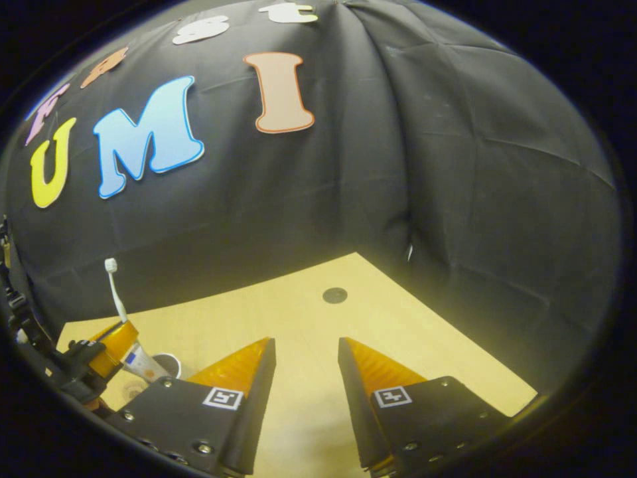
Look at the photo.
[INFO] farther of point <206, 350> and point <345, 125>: Point <345, 125>.
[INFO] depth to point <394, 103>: 53.3 centimetres.
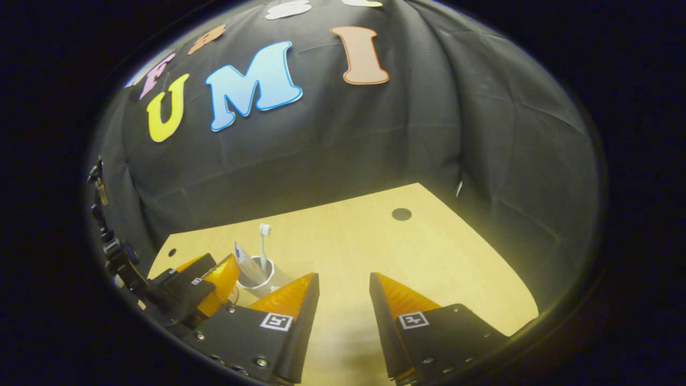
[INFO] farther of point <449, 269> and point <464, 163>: Point <464, 163>.
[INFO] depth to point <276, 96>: 39.3 centimetres.
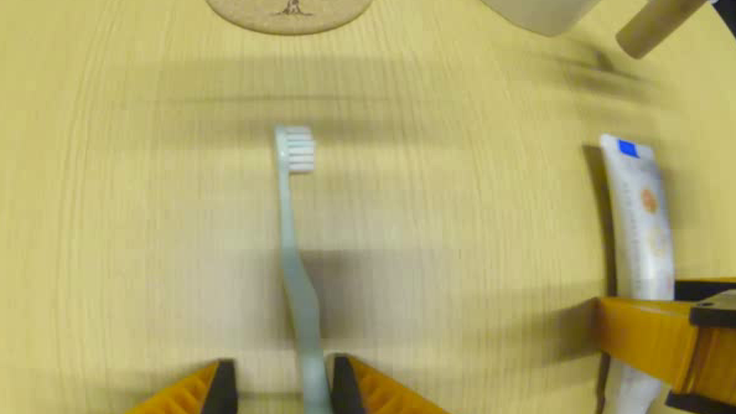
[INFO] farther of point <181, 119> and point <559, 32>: Point <559, 32>.
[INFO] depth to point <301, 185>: 14.7 centimetres.
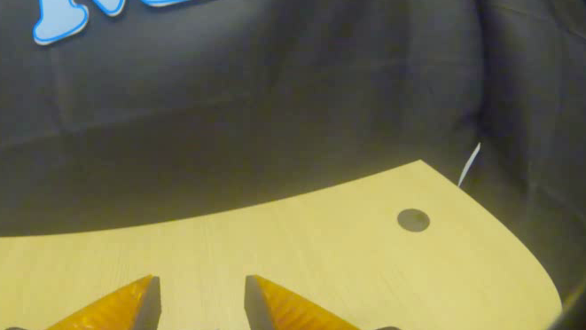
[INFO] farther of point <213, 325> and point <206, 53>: Point <206, 53>.
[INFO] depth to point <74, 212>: 42.3 centimetres.
